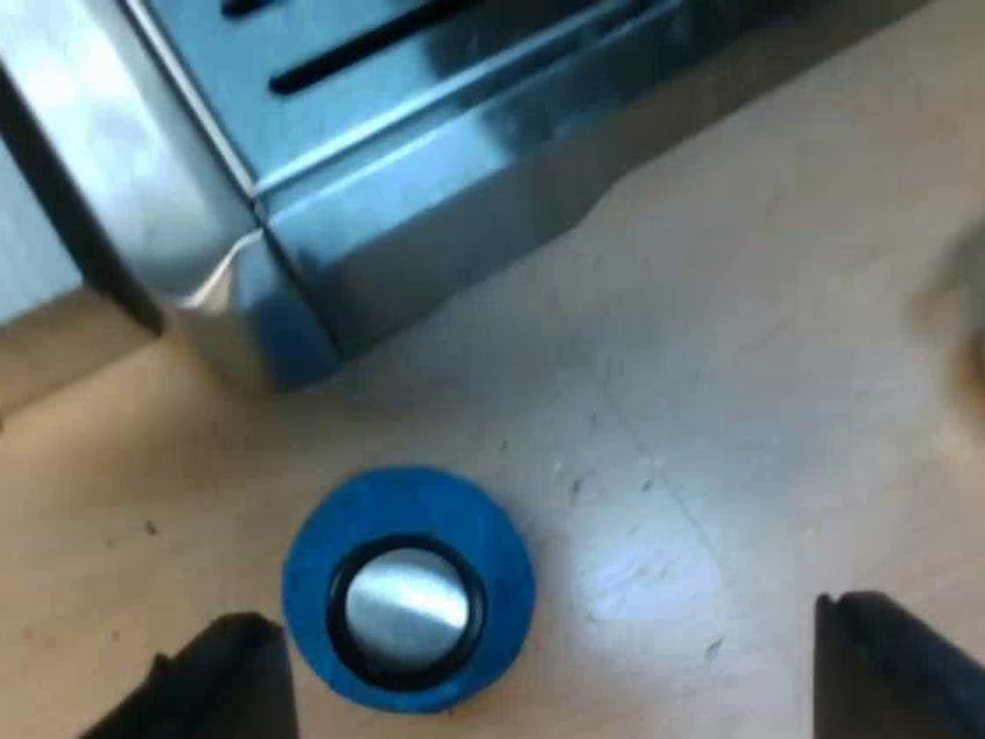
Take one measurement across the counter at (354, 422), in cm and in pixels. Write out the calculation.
Actual size ~ 22.0 cm
Opposite edges: (7, 422), (961, 422)
Size in the image = 961 - 7 = 954 px
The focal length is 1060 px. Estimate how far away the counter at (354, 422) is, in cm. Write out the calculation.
Depth = focal length * actual size / size in the image = 1060 * 22.0 / 954 = 24.4 cm
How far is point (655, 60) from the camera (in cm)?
20.9
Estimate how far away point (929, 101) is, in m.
0.276
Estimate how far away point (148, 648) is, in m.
0.230
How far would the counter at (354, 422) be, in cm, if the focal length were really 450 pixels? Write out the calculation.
Depth = focal length * actual size / size in the image = 450 * 22.0 / 954 = 10.4 cm
